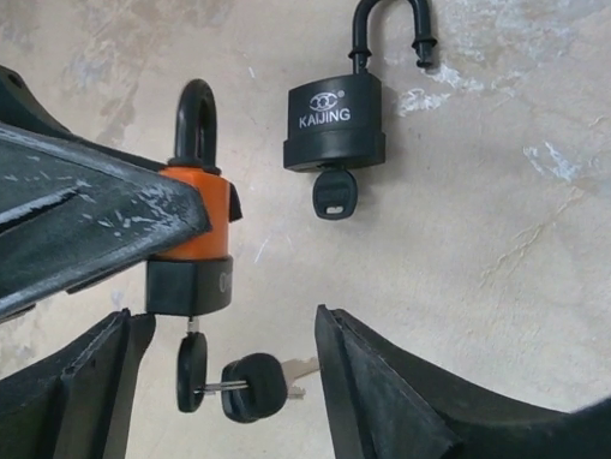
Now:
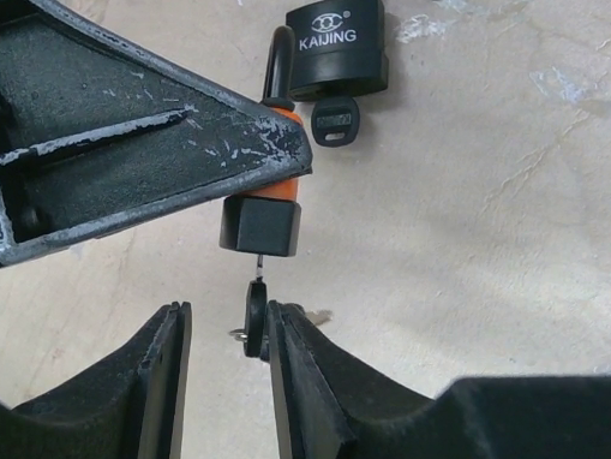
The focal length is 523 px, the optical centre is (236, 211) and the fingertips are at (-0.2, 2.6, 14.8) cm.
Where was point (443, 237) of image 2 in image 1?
[442, 310]
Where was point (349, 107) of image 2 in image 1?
[347, 182]
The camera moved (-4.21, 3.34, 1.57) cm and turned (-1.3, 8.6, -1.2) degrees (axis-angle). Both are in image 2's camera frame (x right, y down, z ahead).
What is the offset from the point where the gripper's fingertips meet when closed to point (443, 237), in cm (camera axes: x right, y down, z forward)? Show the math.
Match in image 1: (442, 310)
Lens distortion: small
Corrected for the turn = (442, 310) rotated by (1.3, -8.6, 1.2) degrees = (353, 297)
Shift in x = 353 − 443 = -90 px
Pixels from centre = 353 − 236 = 117 px
Depth = (focal length × move right − pixels from centre × move ahead) ÷ shift = (523 × (-4.21) − 117 × 1.57) ÷ (-90) = (-2201.83 − 183.69) ÷ (-90) = -2385.52 ÷ (-90) = 26.5 cm
Right of the camera = (x − centre x) × depth ÷ focal length = (443 − 236) × 26.5 ÷ 523 = 10.5 cm
Down from the camera = (y − centre y) × depth ÷ focal length = (237 − 211) × 26.5 ÷ 523 = 1.3 cm
Offset = (right, down, depth) − fingertips = (10.5, 1.3, 26.5) − (-0.2, 2.6, 14.8) = (10.7, -1.3, 11.7) cm
Would the fingertips close on that exact spot? no
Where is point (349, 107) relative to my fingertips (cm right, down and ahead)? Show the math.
Match in image 1: (347, 182)
Lens distortion: small
Corrected for the turn = (347, 182) rotated by (1.3, -8.6, 1.2) degrees = (268, 172)
Shift in x = 268 − 349 = -81 px
Pixels from centre = 268 − 236 = 32 px
Depth = (focal length × move right − pixels from centre × move ahead) ÷ shift = (523 × (-4.21) − 32 × 1.57) ÷ (-81) = (-2201.83 − 50.24) ÷ (-81) = -2252.07 ÷ (-81) = 27.8 cm
Right of the camera = (x − centre x) × depth ÷ focal length = (349 − 236) × 27.8 ÷ 523 = 6.0 cm
Down from the camera = (y − centre y) × depth ÷ focal length = (107 − 211) × 27.8 ÷ 523 = -5.5 cm
Offset = (right, down, depth) − fingertips = (6.0, -5.5, 27.8) − (-0.2, 2.6, 14.8) = (6.2, -8.1, 13.0) cm
Would the fingertips close on that exact spot? no
